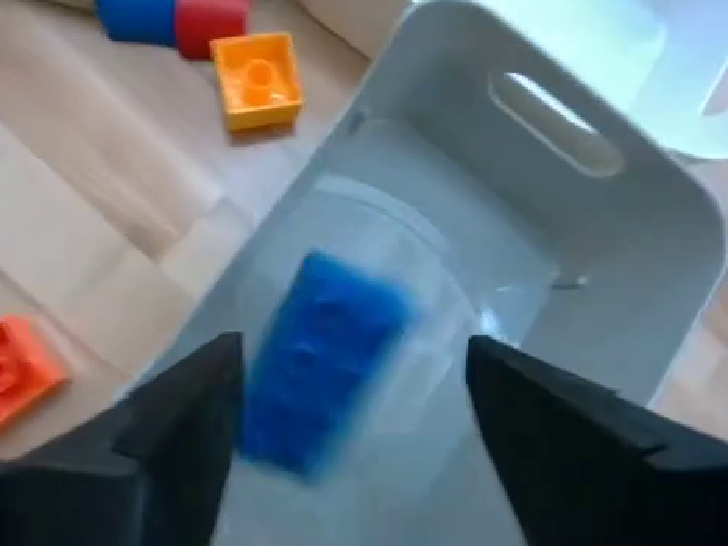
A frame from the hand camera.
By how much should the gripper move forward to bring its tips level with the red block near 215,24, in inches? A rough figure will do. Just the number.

6

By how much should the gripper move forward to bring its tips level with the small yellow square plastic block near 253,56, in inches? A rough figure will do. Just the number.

5

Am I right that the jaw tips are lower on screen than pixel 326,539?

no

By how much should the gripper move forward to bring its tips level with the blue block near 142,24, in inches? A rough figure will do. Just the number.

6

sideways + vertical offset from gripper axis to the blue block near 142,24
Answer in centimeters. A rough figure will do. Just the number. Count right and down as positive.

[-8, -8]

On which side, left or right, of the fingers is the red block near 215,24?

left

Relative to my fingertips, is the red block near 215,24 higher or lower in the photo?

higher

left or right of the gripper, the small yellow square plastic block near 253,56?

left

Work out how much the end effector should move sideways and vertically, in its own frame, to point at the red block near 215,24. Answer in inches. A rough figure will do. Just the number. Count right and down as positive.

[-2, -3]

